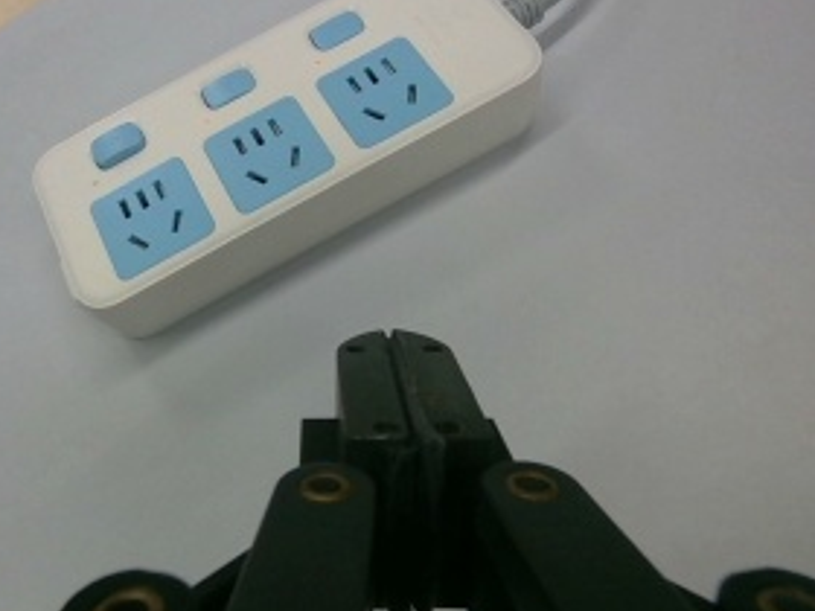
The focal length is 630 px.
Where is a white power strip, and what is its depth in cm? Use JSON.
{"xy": [339, 112], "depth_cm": 20.1}
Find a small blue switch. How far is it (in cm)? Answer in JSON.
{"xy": [120, 144], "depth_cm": 21.0}
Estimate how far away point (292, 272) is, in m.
0.219
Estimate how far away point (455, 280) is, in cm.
20.8
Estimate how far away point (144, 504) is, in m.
0.198
